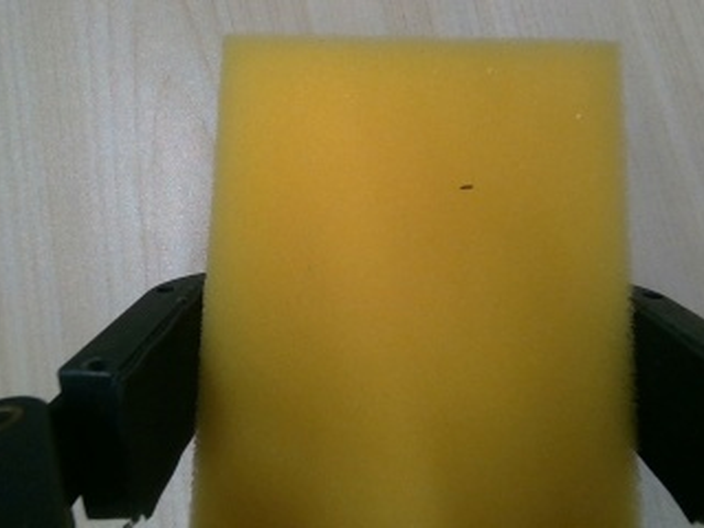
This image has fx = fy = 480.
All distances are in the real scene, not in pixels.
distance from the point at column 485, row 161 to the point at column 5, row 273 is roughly 113 millimeters
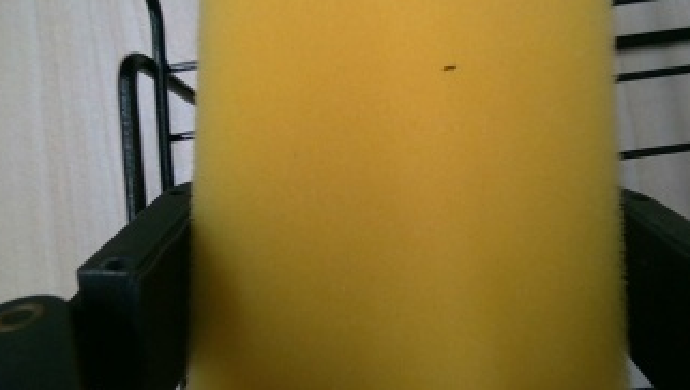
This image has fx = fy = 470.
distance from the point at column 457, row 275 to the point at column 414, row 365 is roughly 14 millimeters
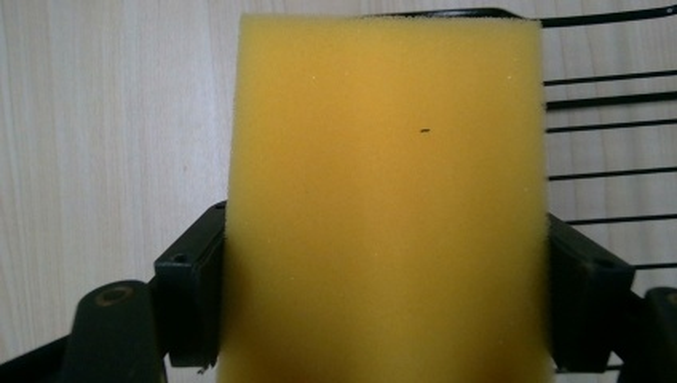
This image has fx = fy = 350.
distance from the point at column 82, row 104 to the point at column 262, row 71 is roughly 155 millimeters
